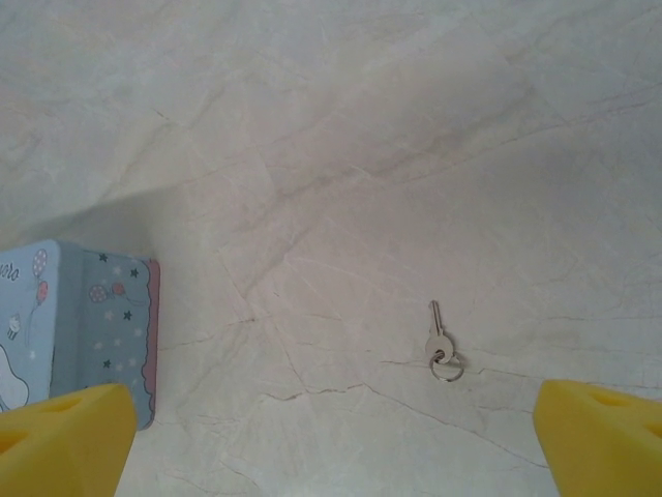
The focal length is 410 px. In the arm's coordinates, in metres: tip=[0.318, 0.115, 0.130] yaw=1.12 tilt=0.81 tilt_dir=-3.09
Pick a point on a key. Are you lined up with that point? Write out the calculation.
Key: pixel (440, 347)
Going straight down, the gripper lands at: (444, 371)
Error right in the picture: about -0.001 m
Error up in the picture: about 0.012 m
Picture right, in the arm's axes = (cos(yaw), sin(yaw)) = (cos(1.12), sin(1.12)) = (0.436, 0.900)
Picture up, in the arm's axes = (-sin(yaw), cos(yaw)) = (-0.900, 0.436)
Move = error right * picture right + error up * picture up = -0.001 * (0.436, 0.900) + 0.012 * (-0.900, 0.436) = (-0.011, 0.004) m
New position = tip + move = (0.318, 0.115) + (-0.011, 0.004) = (0.307, 0.119) m
Length of the move = sqrt((-0.011)^2 + 0.004^2) = 0.012 m
Lined up (within 0.02 m)? 0.012 < 0.02, so yes
